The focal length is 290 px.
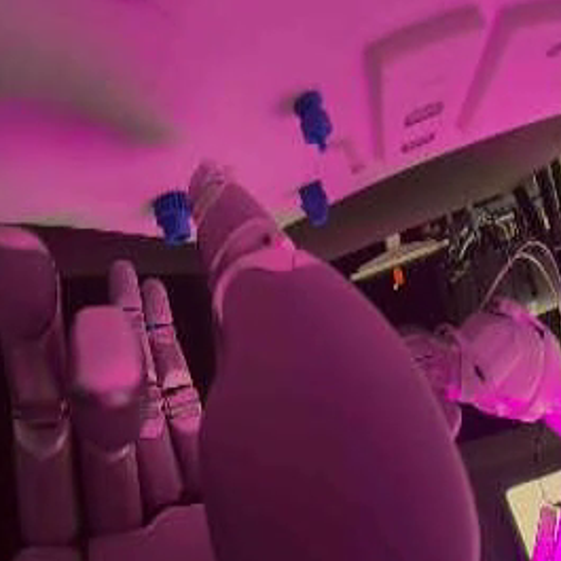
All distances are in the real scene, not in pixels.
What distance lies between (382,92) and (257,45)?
3.00 inches

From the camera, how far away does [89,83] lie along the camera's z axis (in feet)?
0.225

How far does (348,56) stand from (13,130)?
12.3cm

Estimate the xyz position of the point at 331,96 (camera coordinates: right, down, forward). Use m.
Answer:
(0.026, -0.070, 0.128)

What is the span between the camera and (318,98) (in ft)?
0.404

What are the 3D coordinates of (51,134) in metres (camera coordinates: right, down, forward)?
(-0.077, -0.045, 0.076)

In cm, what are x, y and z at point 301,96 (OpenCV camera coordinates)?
(1.1, -6.7, 12.2)

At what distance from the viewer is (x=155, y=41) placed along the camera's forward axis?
0.068 m

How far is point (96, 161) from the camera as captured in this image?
10.2 centimetres

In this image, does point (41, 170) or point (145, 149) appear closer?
point (41, 170)

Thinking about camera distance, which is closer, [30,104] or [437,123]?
[30,104]

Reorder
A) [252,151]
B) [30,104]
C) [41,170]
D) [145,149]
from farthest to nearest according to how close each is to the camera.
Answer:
[252,151], [145,149], [41,170], [30,104]

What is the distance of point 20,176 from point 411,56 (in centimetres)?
16.7

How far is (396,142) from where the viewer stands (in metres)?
0.196

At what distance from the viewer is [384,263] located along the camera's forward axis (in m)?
1.643

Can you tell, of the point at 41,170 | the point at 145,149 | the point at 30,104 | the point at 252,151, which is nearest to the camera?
the point at 30,104

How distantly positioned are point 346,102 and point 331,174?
0.286ft

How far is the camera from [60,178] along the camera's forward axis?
0.320 ft

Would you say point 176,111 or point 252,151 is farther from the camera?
point 252,151

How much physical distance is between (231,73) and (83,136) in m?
0.057

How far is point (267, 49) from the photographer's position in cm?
9.0

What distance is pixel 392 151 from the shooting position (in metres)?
0.209
